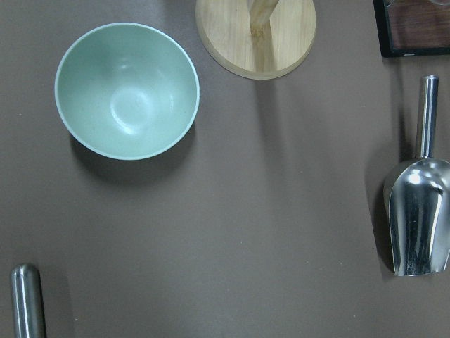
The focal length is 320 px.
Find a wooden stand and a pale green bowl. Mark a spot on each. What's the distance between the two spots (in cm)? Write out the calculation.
Wooden stand: pixel (260, 39), depth ≈ 38.4 cm
Pale green bowl: pixel (127, 88), depth ≈ 35.5 cm
Difference across the image ≈ 16.2 cm
Depth difference = 38.4 - 35.5 = 2.9 cm
Distance = √(difference across the image² + depth difference²) = √(16.2² + 2.9²) = 16.5 cm
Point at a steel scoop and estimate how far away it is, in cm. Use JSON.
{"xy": [418, 184], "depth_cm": 37.6}
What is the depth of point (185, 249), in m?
0.361
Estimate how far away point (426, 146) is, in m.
0.371
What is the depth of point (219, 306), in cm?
36.2
